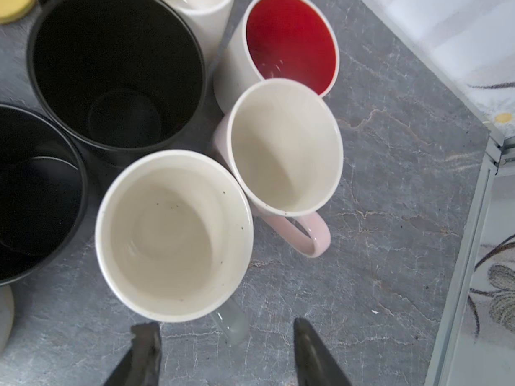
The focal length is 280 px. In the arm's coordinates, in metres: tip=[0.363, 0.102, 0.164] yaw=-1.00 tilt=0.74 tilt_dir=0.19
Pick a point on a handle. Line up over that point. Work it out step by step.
Handle: at (314, 243)
Going straight down, the gripper lands at: (190, 306)
Offset right in the picture ≈ 0.085 m
Offset up in the picture ≈ 0.027 m
Picture right, in the arm's axes = (cos(yaw), sin(yaw)) = (cos(-1.00), sin(-1.00)) = (0.540, -0.841)
Picture up, in the arm's axes = (-sin(yaw), cos(yaw)) = (0.841, 0.540)
Move = offset right × picture right + offset up × picture up = 0.085 × (0.540, -0.841) + 0.027 × (0.841, 0.540) = (0.069, -0.057) m
Goal = tip + move = (0.363, 0.102) + (0.069, -0.057) = (0.432, 0.045) m
Length of the move = √(0.069² + (-0.057)²) = 0.089 m
Lined up to begin with (within 0.02 m)? 0.089 ≥ 0.02, so no
